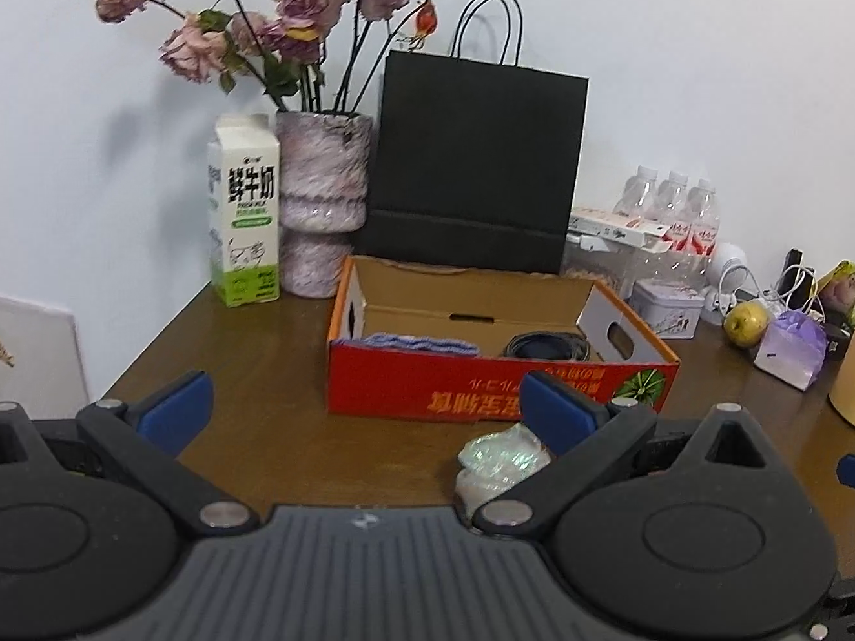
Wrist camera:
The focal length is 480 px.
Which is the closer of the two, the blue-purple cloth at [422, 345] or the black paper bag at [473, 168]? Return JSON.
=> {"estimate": "blue-purple cloth"}
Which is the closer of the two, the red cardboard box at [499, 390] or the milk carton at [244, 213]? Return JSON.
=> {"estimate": "red cardboard box"}
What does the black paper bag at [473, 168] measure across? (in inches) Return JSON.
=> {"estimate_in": 10.2}
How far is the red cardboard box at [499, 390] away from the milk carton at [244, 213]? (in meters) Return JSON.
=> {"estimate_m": 0.354}
